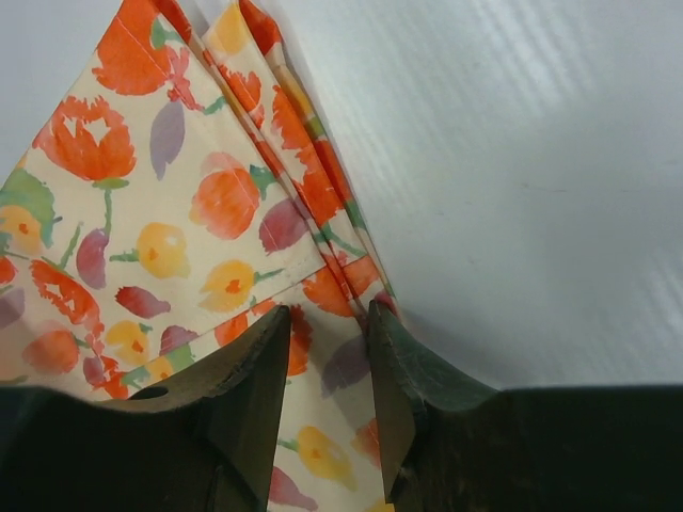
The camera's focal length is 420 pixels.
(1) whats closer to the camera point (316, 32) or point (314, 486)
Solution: point (316, 32)
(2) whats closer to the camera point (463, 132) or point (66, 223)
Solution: point (463, 132)
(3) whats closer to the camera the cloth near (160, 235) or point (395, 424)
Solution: point (395, 424)
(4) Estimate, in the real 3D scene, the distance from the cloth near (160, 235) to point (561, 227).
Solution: 0.142 metres
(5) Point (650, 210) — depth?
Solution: 0.104 metres
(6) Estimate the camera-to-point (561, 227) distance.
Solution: 0.115 metres
